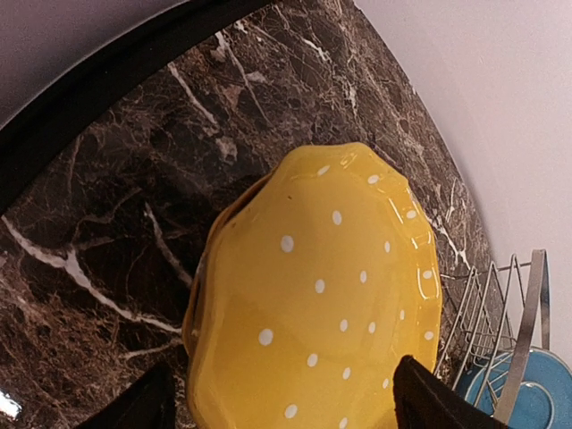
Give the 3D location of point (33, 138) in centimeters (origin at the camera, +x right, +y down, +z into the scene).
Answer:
(-11.8, -3.7, 11.1)

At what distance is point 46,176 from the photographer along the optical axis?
11.3cm

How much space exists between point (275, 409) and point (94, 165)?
14.0 cm

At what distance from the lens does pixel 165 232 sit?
14.5cm

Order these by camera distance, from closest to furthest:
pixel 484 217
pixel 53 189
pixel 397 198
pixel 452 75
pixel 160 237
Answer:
pixel 53 189 < pixel 160 237 < pixel 397 198 < pixel 452 75 < pixel 484 217

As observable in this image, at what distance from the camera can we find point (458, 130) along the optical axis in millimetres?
345

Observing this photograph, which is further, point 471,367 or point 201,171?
point 471,367

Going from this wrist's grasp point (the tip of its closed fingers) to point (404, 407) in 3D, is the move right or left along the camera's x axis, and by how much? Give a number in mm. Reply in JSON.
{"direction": "right", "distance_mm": 38}

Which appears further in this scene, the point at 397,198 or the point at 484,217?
the point at 484,217

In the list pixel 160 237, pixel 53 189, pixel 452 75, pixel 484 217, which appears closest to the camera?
pixel 53 189

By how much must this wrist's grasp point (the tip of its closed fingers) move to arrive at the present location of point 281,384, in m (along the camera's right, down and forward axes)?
(-0.001, 0.021, 0.029)

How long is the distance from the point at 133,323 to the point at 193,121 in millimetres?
109

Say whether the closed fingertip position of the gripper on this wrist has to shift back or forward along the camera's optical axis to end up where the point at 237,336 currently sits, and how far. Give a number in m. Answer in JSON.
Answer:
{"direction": "forward", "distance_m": 0.019}

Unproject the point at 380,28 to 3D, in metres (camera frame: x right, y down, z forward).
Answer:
(0.121, -0.223, 0.305)

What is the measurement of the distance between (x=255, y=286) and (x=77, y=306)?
84 mm

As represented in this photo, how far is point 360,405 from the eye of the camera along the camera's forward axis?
0.507 feet

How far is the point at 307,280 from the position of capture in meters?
0.138

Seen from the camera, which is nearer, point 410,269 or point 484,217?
point 410,269

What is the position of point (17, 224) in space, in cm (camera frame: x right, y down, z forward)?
(-11.7, 0.4, 10.3)

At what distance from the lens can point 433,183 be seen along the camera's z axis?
30.4cm

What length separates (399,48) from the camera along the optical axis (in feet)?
1.026

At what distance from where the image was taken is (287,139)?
0.193 m

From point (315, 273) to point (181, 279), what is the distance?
0.217 ft

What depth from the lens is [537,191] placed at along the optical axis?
0.325 m

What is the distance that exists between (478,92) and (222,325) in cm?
36.9

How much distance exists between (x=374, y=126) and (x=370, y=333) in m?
0.172

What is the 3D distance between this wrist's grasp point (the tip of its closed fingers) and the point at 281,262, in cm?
5.0
